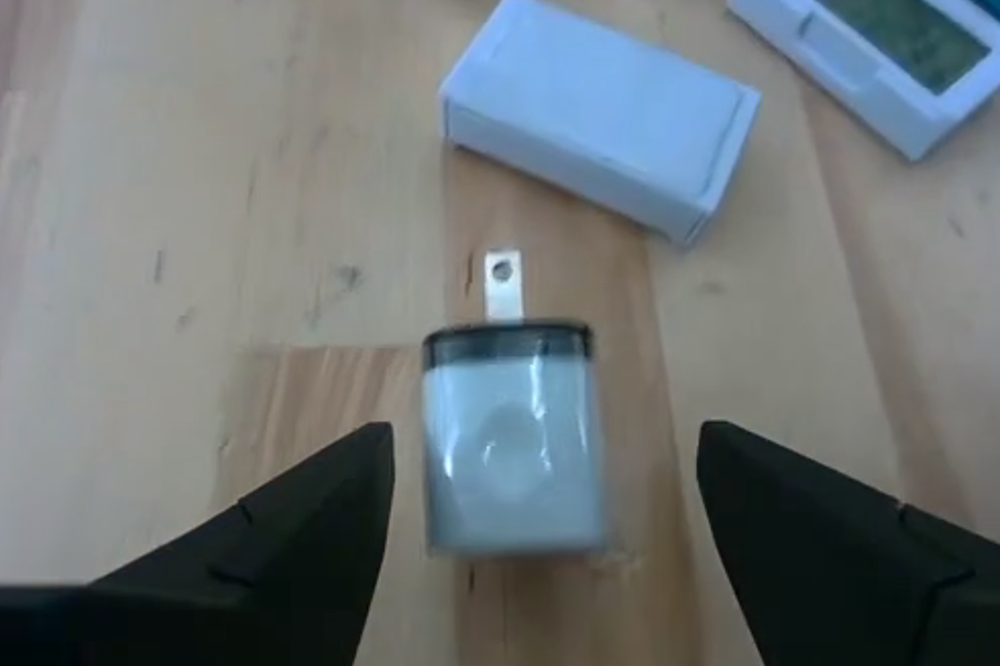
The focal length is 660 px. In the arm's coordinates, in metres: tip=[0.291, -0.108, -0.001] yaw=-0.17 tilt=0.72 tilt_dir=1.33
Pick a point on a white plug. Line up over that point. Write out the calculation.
White plug: pixel (512, 440)
Where the gripper would land: (553, 445)
Error right in the image ≈ -0.008 m
Error up in the image ≈ -0.002 m
Image right, in the arm's axes = (cos(yaw), sin(yaw)) = (cos(-0.17), sin(-0.17)) = (0.986, -0.169)
Image up, in the arm's axes = (-sin(yaw), cos(yaw)) = (0.169, 0.986)
Move = error right * image right + error up * image up = -0.008 * (0.986, -0.169) + (-0.002) * (0.169, 0.986) = (-0.008, -0.001) m
Goal = tip + move = (0.291, -0.108) + (-0.008, -0.001) = (0.283, -0.109) m
Length of the move = sqrt((-0.008)^2 + (-0.001)^2) = 0.008 m
Lined up already (within 0.02 m)? 0.008 < 0.02, so yes
